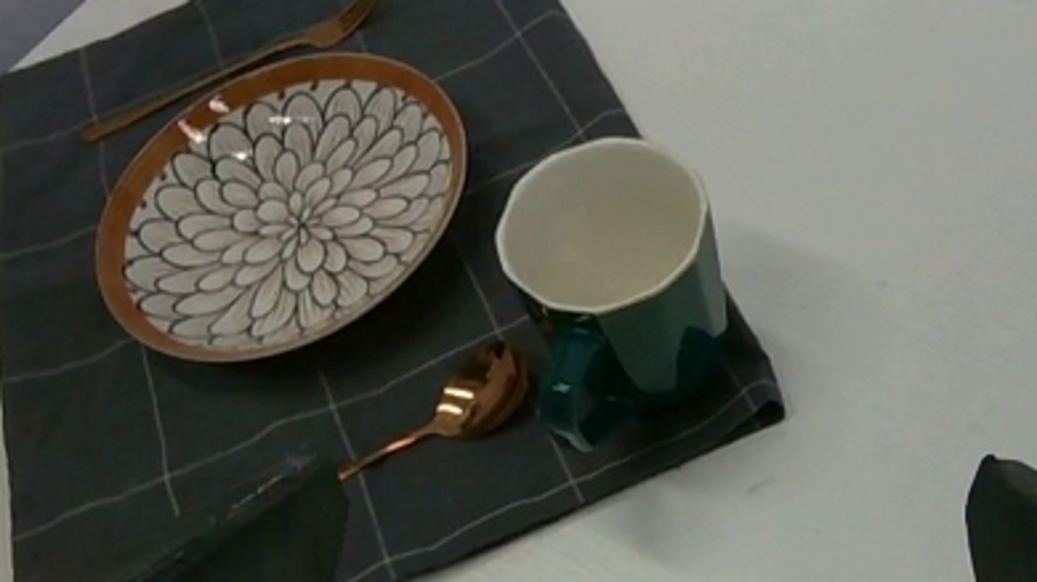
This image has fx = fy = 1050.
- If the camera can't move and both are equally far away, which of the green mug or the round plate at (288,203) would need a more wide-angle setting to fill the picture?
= the round plate
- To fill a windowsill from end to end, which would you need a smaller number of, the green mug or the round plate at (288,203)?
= the round plate
